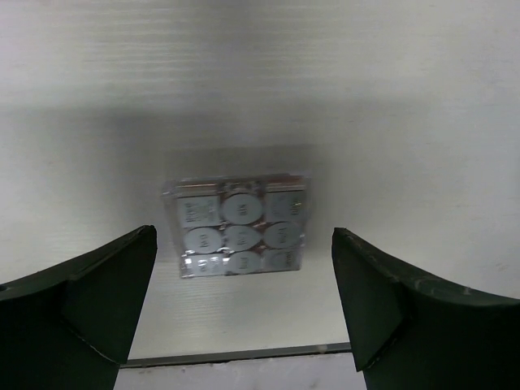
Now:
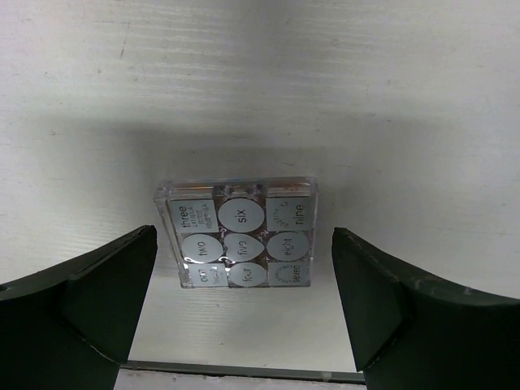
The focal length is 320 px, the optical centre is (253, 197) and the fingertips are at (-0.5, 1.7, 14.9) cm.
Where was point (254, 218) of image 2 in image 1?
[254, 211]
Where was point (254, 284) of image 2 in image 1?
[250, 271]
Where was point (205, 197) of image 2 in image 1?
[210, 194]
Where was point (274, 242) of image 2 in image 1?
[270, 232]
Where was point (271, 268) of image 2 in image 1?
[266, 255]
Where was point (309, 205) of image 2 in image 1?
[304, 198]
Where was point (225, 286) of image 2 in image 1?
[223, 274]
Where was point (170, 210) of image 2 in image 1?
[176, 207]
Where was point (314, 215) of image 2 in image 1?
[307, 206]
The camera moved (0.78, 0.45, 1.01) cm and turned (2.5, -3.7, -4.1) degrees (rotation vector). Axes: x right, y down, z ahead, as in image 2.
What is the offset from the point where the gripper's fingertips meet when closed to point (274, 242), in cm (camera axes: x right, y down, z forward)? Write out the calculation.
In image 1: (270, 232)
Lens distortion: small
Without the rotation = (270, 232) rotated by (-2.5, 3.7, 4.1) degrees = (288, 248)
Shift in x = 288 - 274 = 14 px
Pixels from centre = 288 - 253 = 35 px
Depth = (focal length * move right - pixels from centre * move ahead) / shift = (320 * 0.78 - 35 * 1.01) / 14 = (249.6 - 35.35) / 14 = 214.25 / 14 = 15.3 cm
Right of the camera = (x - centre x) * depth / focal length = (274 - 253) * 15.3 / 320 = 1.0 cm
Down from the camera = (y - centre y) * depth / focal length = (242 - 197) * 15.3 / 320 = 2.2 cm
Offset = (right, down, depth) - fingertips = (1.0, 2.2, 15.3) - (-0.5, 1.7, 14.9) = (1.5, 0.5, 0.4) cm
Between the fingers? yes
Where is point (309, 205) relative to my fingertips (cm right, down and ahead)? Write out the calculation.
In image 1: (304, 198)
Lens distortion: small, but the point shifts too little to triangulate reliably
Depth by eye ~ 13.2 cm
Right of the camera = (x - centre x) * depth / focal length = (309 - 253) * 13.2 / 320 = 2.3 cm
Down from the camera = (y - centre y) * depth / focal length = (205 - 197) * 13.2 / 320 = 0.3 cm
Offset = (right, down, depth) - fingertips = (2.3, 0.3, 13.2) - (-0.5, 1.7, 14.9) = (2.8, -1.4, -1.7) cm
Between the fingers? no
